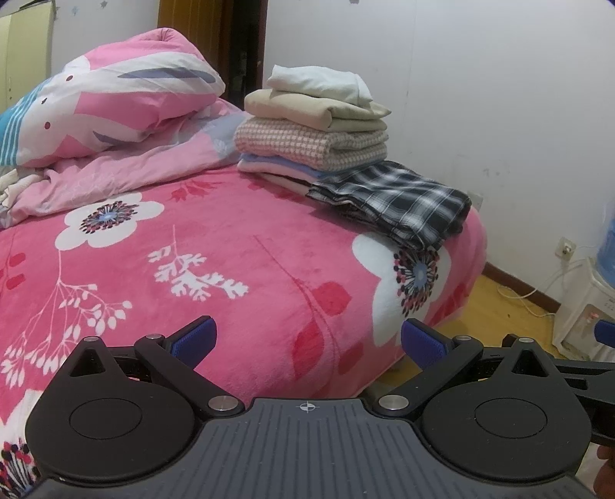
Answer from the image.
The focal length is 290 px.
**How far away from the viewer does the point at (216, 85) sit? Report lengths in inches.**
27.3 inches

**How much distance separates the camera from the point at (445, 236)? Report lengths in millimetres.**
412 millimetres

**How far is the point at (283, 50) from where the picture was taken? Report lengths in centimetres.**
168.5 centimetres

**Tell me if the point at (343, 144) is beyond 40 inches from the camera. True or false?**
False

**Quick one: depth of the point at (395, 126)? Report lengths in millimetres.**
1311 millimetres

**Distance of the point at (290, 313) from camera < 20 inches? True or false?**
True

